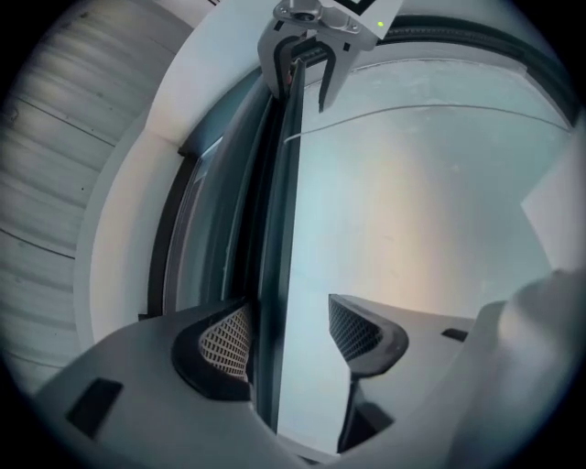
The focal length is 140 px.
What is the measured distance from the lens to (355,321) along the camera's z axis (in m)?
0.063

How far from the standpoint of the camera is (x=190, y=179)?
0.613 metres

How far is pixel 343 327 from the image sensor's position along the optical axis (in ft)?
0.245

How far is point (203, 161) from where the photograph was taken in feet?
2.040

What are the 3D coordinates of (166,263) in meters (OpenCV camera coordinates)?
(-0.596, 0.146, 0.506)

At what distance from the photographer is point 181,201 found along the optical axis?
579 mm

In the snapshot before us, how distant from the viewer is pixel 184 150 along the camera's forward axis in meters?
0.588

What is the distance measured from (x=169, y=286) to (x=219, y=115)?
0.771 metres

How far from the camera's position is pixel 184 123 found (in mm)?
447

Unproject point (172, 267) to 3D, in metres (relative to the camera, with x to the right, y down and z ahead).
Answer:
(-0.553, 0.159, 0.507)

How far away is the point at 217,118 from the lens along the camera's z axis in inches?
16.92

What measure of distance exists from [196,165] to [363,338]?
0.922m

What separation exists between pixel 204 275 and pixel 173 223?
2.324 feet

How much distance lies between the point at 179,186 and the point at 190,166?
0.449ft

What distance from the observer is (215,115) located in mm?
419

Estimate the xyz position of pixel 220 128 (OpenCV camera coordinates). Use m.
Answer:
(-0.315, -0.450, 0.475)
